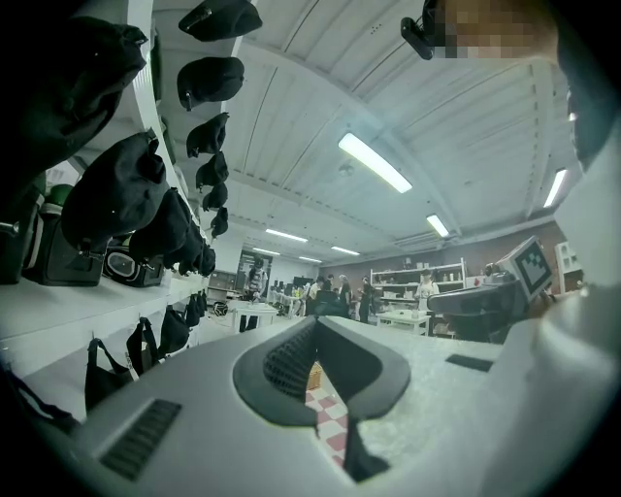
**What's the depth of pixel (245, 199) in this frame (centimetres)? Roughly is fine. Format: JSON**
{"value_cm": 303}

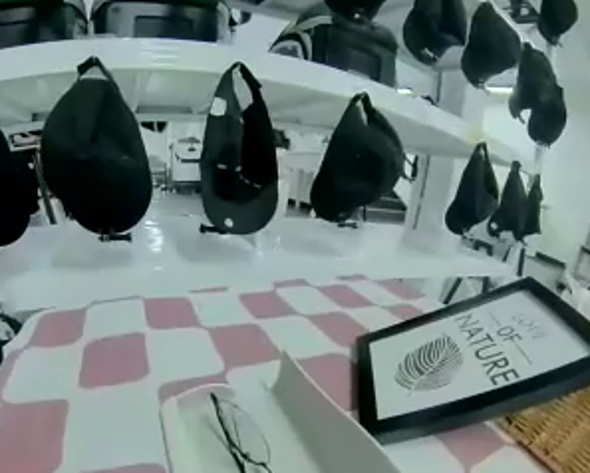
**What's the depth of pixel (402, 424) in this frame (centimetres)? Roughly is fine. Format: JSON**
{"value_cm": 19}

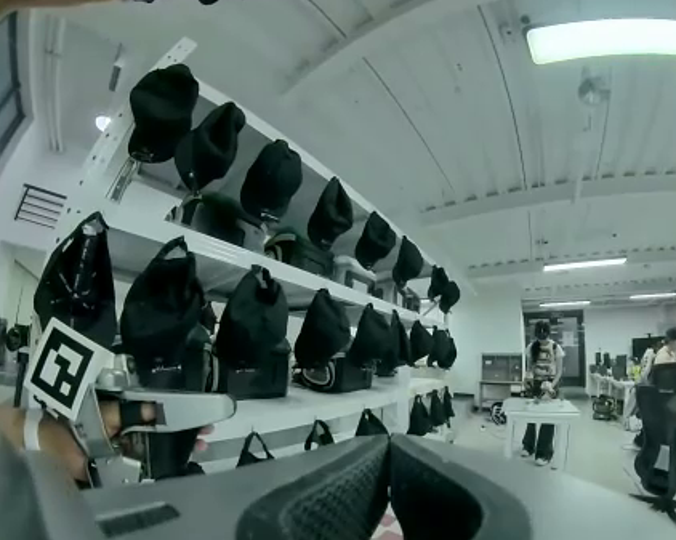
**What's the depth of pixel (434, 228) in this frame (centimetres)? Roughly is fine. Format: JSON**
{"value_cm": 285}

